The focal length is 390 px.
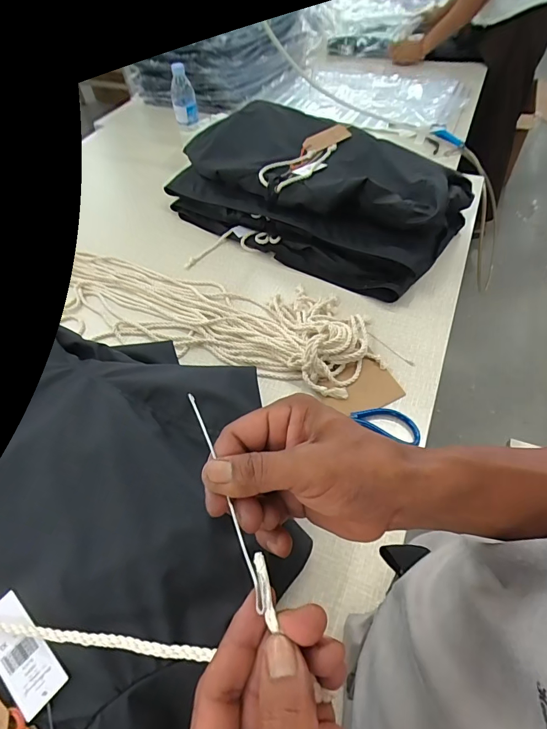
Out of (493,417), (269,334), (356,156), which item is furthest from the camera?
(493,417)

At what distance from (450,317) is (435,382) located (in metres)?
0.16

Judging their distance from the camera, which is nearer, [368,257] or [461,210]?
[368,257]

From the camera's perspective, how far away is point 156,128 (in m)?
1.28

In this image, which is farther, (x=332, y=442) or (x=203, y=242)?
(x=203, y=242)

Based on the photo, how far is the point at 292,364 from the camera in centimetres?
62.8

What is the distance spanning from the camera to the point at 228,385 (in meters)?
0.41

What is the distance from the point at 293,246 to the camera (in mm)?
797

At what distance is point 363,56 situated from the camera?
1609 mm

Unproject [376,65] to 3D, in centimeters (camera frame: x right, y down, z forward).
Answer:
(43.1, -124.5, 163.8)

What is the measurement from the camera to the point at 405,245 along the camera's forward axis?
27.65 inches

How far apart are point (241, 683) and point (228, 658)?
0.01 m

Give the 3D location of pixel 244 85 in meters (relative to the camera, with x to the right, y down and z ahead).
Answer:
(-0.095, -0.917, 1.292)

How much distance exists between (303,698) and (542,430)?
1.52m

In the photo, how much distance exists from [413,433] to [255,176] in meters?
0.59

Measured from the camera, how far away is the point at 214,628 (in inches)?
12.25

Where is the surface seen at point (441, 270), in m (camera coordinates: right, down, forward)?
(0.332, -0.186, 0.778)

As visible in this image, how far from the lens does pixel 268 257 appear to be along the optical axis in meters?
0.82

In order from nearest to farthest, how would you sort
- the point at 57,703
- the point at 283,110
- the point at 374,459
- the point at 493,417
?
the point at 374,459 → the point at 57,703 → the point at 283,110 → the point at 493,417

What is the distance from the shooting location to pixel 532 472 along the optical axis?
237mm

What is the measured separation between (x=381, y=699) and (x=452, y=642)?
0.07m

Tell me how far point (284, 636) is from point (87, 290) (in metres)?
0.78
